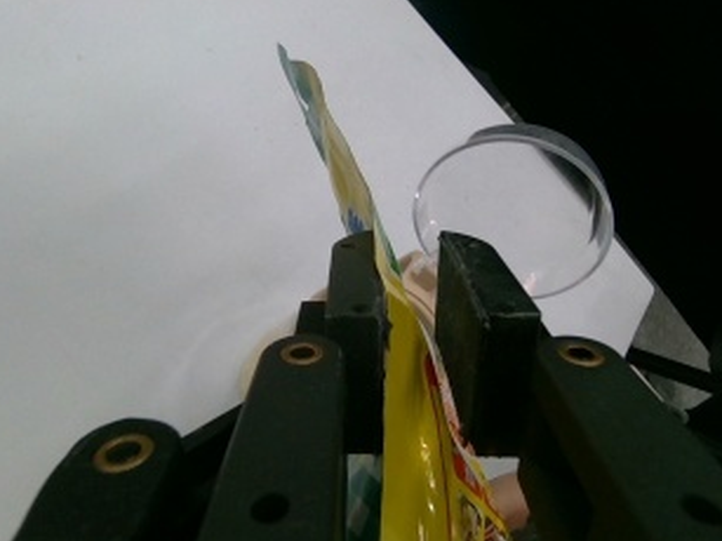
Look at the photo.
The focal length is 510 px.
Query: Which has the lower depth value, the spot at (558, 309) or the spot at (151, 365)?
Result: spot at (151, 365)
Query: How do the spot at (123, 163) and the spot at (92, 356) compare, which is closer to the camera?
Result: spot at (92, 356)
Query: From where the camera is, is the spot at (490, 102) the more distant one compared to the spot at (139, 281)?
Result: yes
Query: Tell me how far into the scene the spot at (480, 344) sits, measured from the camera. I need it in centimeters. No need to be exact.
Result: 8
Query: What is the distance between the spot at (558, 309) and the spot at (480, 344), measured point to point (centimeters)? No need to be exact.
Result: 38
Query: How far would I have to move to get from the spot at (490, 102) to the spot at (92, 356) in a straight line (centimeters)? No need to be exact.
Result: 40
